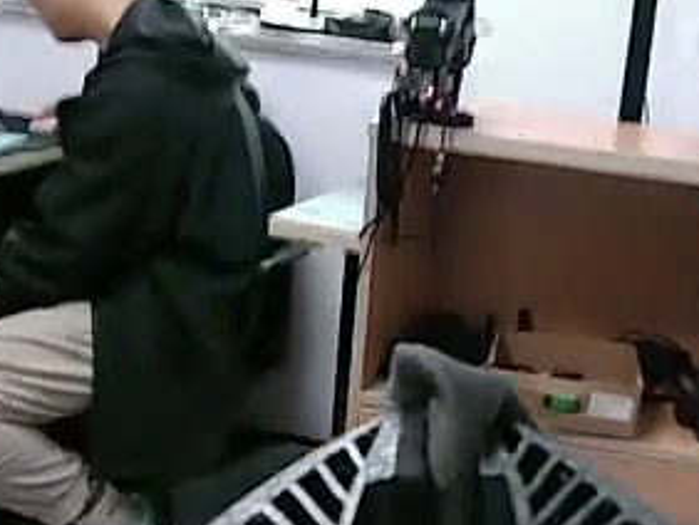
Depth comparison of the spot at [229, 154] and the spot at [608, 402]: the farther is the spot at [229, 154].
The camera sees the spot at [261, 518] at a depth of 0.11 m.
Comparing the brown wooden cabinet at [568, 243] and the spot at [303, 281], the more distant object is the spot at [303, 281].
In camera coordinates, the spot at [214, 204] has a depth of 1.85 m.
